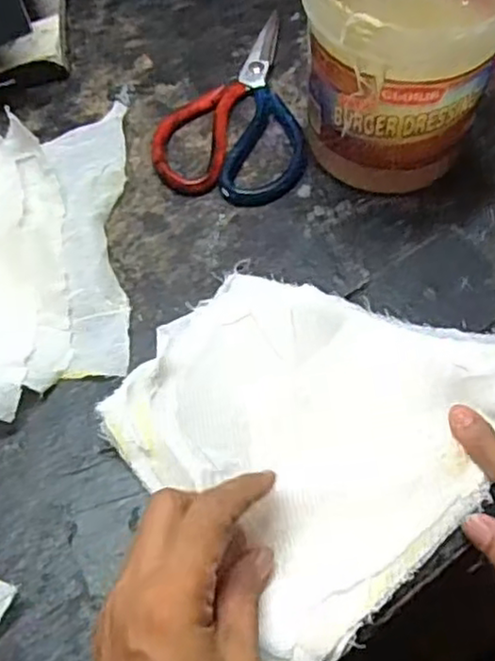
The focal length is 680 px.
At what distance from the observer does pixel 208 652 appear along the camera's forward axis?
25.6 centimetres

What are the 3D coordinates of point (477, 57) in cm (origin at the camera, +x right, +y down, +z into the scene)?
(12.4, -14.7, 35.8)

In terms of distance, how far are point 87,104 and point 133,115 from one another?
39 millimetres

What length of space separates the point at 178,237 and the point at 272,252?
62 millimetres

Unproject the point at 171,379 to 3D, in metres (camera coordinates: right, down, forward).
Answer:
(-0.037, 0.024, 0.333)

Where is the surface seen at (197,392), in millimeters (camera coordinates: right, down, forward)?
(-24, 30, 337)

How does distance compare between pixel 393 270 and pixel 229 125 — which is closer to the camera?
pixel 393 270

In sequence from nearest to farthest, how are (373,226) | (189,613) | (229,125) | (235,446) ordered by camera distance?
(189,613) → (235,446) → (373,226) → (229,125)

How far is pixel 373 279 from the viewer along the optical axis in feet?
1.365

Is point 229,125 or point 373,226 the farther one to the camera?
point 229,125

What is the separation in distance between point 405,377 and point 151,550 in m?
0.169

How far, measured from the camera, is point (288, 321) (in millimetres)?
368

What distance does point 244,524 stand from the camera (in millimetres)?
322

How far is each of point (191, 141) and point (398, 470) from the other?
0.887 feet

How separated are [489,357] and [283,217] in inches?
6.27

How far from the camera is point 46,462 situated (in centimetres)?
36.6

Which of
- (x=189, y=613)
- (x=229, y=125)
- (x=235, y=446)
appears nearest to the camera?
(x=189, y=613)

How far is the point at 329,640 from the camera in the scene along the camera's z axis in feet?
0.991

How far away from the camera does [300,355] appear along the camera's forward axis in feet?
1.203

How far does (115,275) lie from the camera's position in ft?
1.380

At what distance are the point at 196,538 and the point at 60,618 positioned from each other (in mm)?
103

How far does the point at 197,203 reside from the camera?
0.453m

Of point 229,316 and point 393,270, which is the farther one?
point 393,270
